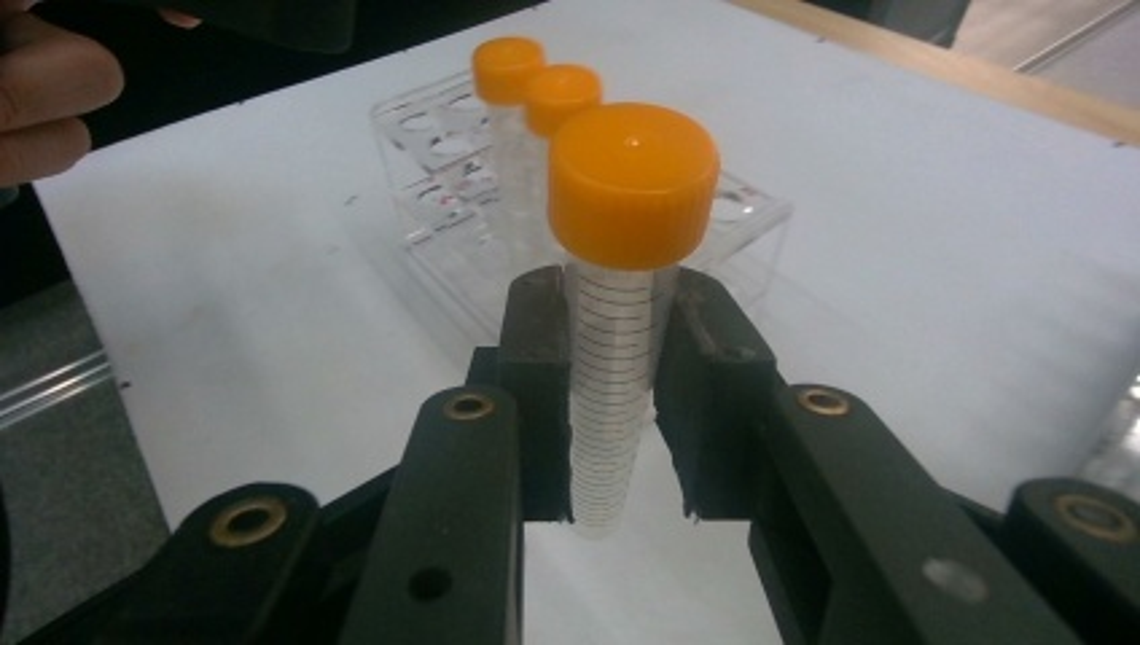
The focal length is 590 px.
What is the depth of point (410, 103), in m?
0.246
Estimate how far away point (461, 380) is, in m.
0.239
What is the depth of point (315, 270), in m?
0.286
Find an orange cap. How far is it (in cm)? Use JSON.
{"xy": [633, 189], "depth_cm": 5.9}
